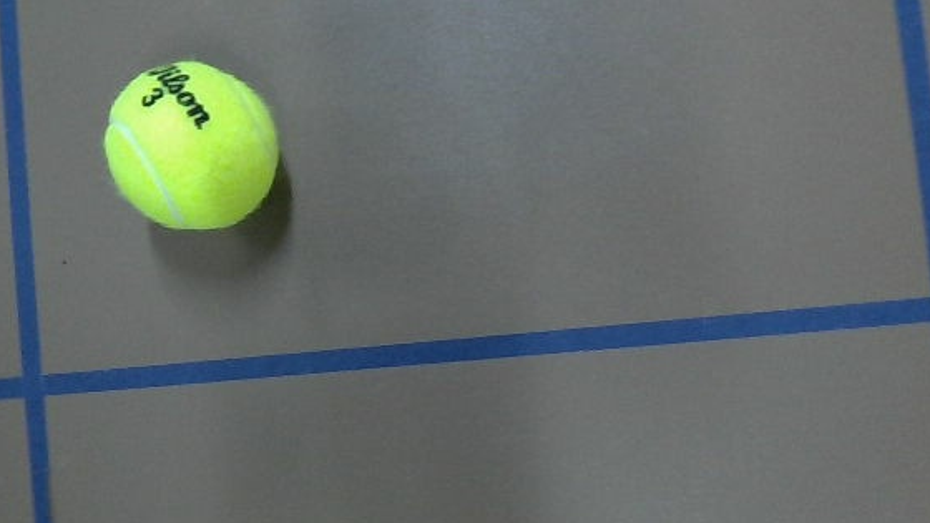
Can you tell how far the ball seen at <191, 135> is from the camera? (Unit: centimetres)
approximately 27.1 cm
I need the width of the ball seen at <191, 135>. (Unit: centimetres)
approximately 6.1 cm
